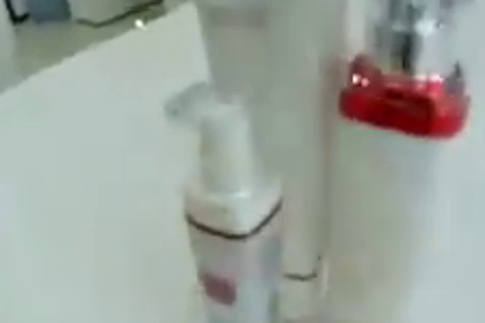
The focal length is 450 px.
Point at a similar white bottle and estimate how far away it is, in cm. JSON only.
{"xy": [232, 198], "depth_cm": 14.3}
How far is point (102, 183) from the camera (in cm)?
34.7
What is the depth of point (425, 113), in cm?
10.9
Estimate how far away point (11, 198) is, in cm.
33.7
